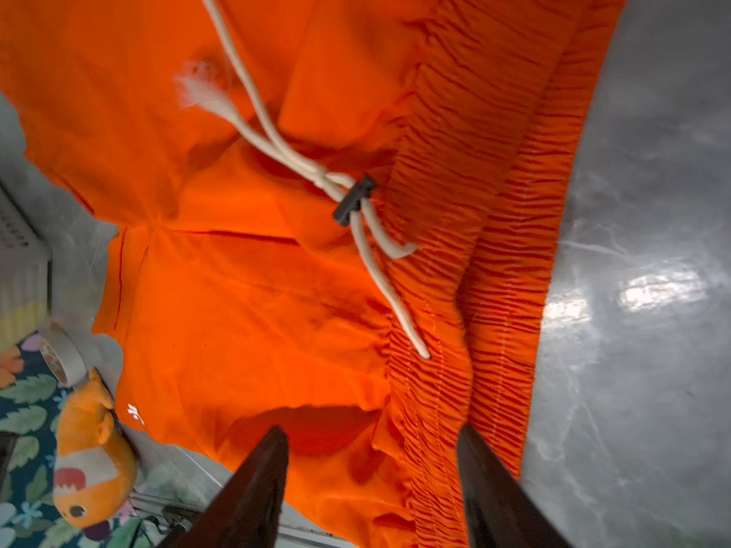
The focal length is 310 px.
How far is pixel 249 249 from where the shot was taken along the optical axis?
201 mm

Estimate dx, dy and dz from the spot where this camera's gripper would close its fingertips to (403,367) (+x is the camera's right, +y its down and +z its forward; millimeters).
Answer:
(20, -3, 63)

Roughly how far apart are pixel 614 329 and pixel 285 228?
0.166 meters

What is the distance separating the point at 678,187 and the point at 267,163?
6.72 inches

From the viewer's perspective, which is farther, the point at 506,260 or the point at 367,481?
the point at 367,481

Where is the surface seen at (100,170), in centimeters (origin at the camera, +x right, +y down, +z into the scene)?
(-23.9, -8.8, 27.7)

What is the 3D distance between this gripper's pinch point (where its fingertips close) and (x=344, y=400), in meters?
0.146

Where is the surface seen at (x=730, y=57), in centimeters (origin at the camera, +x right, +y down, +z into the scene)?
(11.1, -6.2, 8.9)

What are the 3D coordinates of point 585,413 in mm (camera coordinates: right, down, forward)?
(107, 63, 150)

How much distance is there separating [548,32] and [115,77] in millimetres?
280

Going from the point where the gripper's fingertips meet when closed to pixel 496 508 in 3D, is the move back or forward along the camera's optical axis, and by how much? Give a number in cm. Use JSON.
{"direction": "back", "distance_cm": 3.0}

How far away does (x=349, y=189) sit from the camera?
0.136m

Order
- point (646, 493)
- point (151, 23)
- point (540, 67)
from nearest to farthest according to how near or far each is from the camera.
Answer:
point (540, 67) → point (646, 493) → point (151, 23)

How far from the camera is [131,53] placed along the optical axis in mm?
205

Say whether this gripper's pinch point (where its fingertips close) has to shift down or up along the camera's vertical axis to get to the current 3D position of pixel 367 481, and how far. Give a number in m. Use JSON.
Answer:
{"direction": "down", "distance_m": 0.082}

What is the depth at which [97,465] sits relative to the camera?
0.492m

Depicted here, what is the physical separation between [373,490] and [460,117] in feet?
0.699

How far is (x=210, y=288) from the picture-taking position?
24.6 centimetres

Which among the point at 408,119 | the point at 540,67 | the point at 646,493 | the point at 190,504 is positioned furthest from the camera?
the point at 190,504

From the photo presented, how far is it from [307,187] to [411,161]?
0.179 ft

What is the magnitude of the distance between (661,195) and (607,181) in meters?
0.017

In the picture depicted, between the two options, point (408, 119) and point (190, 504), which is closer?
point (408, 119)

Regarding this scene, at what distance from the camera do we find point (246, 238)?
20.3 cm

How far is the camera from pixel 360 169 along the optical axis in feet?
0.458

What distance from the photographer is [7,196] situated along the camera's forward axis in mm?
435

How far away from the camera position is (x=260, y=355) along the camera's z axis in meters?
0.258

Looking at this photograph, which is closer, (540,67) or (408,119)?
(540,67)
